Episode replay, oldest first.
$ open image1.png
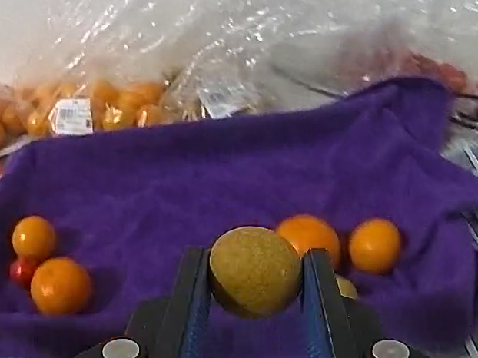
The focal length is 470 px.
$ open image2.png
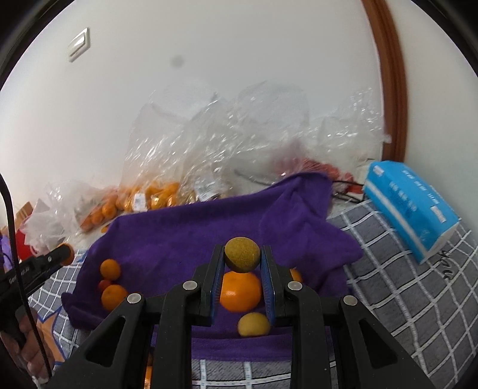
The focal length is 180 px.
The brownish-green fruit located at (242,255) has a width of 2.2 centimeters.
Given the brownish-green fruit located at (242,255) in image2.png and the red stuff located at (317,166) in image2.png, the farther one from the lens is the red stuff.
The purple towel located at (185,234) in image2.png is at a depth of 27.7 centimeters.
